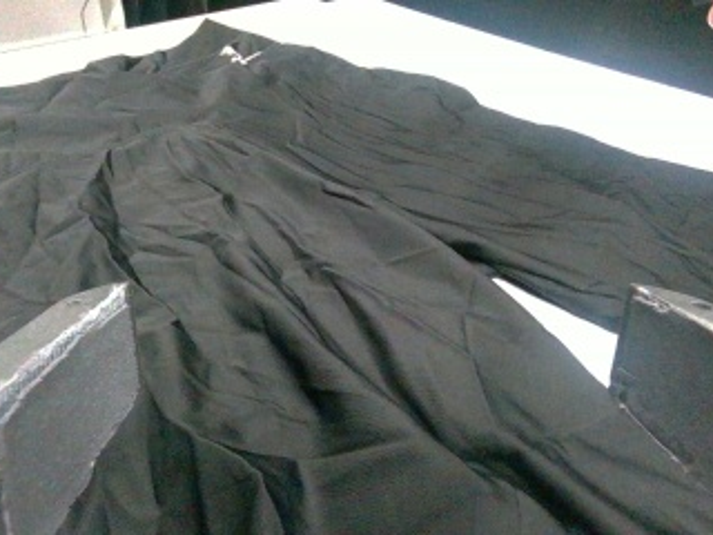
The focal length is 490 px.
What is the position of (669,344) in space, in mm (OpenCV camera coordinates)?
(46, 11, 74)

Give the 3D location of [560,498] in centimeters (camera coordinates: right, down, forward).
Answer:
(6.2, 7.0, 14.9)

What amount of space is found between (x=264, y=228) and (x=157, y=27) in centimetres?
35.5

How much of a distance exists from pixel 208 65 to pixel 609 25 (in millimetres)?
388

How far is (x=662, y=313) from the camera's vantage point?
0.245ft

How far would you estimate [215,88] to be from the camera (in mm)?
338

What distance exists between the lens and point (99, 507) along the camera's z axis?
0.133m

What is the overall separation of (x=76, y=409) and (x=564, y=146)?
0.352 meters

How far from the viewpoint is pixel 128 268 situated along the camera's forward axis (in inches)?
8.07

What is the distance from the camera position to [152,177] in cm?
25.4

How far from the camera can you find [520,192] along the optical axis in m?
0.292

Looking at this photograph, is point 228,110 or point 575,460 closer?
point 575,460

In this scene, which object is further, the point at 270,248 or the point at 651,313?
the point at 270,248

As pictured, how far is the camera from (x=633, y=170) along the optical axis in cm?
33.0

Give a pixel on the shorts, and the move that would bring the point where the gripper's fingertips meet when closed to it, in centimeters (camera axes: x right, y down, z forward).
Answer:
(328, 293), offset (-1.6, 0.3, 9.3)

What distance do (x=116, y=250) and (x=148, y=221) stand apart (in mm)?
24

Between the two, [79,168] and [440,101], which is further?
[440,101]

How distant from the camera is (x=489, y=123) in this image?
0.357 metres
